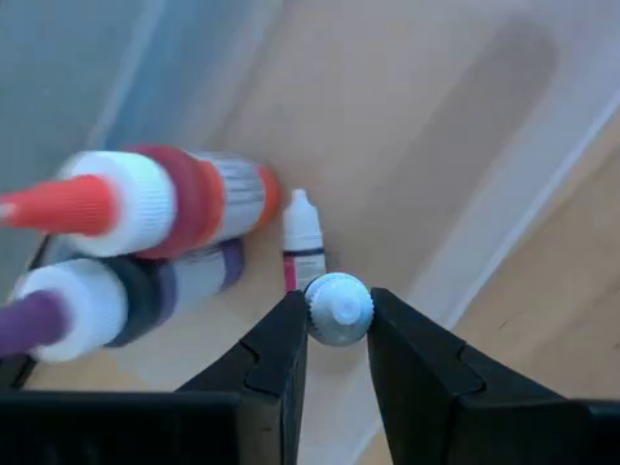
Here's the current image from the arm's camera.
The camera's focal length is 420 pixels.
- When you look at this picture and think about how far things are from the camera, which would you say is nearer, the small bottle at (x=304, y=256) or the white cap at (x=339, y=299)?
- Going with the white cap.
